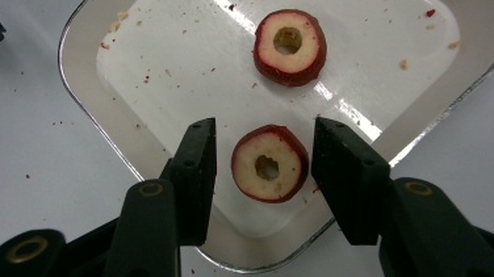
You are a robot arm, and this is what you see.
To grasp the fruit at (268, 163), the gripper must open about 28 millimetres.
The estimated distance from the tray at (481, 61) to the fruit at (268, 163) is 85 millimetres.
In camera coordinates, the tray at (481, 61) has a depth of 101 millimetres.
